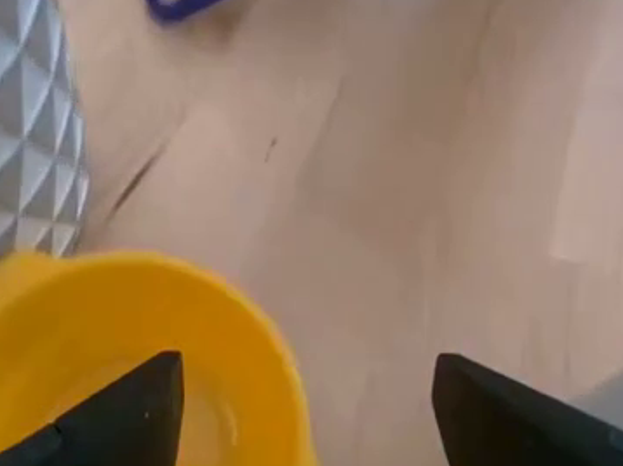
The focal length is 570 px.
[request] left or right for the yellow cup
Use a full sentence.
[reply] For alignment with the yellow cup, the direction of travel is left.
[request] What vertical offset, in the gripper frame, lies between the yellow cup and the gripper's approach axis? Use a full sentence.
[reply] To line the gripper up with the yellow cup in its own frame, it must move 1 mm up.
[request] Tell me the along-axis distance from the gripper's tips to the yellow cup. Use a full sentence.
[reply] Only counting the approach direction, the yellow cup is forward of the fingertip plane by 30 mm.
